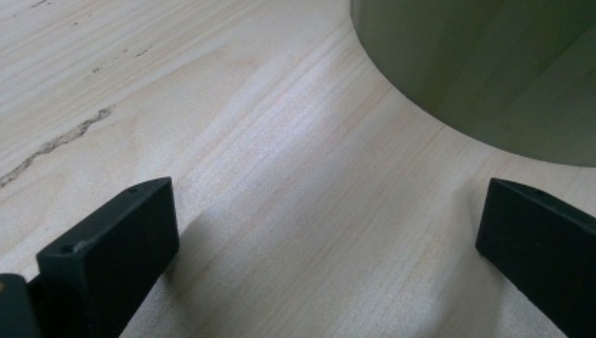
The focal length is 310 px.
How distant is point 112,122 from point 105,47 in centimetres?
4.2

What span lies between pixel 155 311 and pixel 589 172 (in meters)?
0.148

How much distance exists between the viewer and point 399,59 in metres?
0.113

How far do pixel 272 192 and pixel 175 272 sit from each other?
0.038 m

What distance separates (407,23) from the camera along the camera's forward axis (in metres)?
0.099

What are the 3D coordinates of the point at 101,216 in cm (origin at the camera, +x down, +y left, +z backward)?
(1.0, 4.0, -6.3)

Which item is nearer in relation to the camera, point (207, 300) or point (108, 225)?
point (108, 225)

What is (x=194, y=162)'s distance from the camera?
10.9cm

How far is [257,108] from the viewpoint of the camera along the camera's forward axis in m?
0.120

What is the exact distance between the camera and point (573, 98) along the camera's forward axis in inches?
3.24

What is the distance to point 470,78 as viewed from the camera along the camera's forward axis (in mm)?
94

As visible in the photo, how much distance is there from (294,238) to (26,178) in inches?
3.72

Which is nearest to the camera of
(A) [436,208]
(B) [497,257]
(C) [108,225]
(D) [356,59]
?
(C) [108,225]

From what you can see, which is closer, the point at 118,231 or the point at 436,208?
the point at 118,231

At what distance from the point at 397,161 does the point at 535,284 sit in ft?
0.172

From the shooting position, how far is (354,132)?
11.4 centimetres

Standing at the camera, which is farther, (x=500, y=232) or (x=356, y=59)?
(x=356, y=59)

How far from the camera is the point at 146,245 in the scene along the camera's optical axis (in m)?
0.070

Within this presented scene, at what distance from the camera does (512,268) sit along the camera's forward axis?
2.96 inches

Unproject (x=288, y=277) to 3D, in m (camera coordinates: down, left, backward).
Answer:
(0.032, 0.003, -0.092)

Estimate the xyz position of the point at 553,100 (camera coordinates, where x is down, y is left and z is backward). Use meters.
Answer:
(-0.019, -0.071, -0.085)

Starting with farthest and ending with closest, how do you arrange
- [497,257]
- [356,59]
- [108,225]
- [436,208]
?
1. [356,59]
2. [436,208]
3. [497,257]
4. [108,225]

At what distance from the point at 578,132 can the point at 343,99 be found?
0.244 feet
